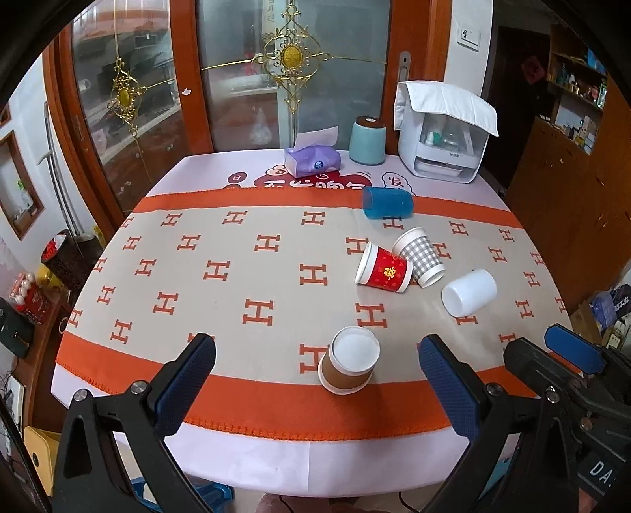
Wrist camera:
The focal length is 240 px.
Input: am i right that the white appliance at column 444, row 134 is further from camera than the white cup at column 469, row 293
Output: yep
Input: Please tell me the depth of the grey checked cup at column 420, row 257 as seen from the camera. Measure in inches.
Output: The camera is 14.4in from the grey checked cup at column 420, row 257.
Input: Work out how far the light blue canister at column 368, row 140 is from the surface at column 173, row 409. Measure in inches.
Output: About 28.4in apart.
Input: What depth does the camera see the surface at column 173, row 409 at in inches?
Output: Roughly 2.6in from the viewpoint.
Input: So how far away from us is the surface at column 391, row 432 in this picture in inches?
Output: Looks like 9.7in.
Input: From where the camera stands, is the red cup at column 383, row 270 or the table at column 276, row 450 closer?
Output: It's the table.
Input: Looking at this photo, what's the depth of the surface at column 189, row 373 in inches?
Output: Its depth is about 3.3in.
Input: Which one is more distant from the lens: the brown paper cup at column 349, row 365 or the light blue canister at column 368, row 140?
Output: It would be the light blue canister.
